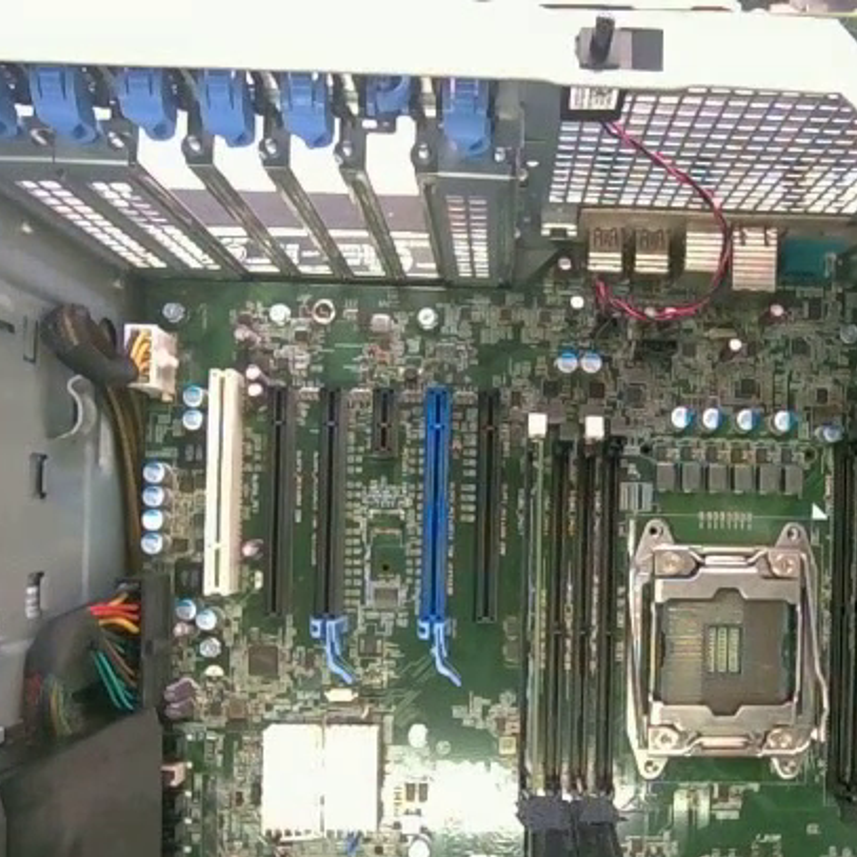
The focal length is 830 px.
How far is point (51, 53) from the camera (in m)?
0.179
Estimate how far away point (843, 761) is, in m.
0.335
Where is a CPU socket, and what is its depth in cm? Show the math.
Position in the image: (723, 653)
Opposite edges: (727, 546), (727, 754)
Apparent size = 754 - 546 = 208 px
Physical size ≈ 8.3 cm
Distance from the camera = focal length * physical size / apparent size = 830 * 8.3 / 208 = 33.1 cm
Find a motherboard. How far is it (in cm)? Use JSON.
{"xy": [493, 548], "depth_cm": 33.2}
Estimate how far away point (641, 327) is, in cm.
33.5
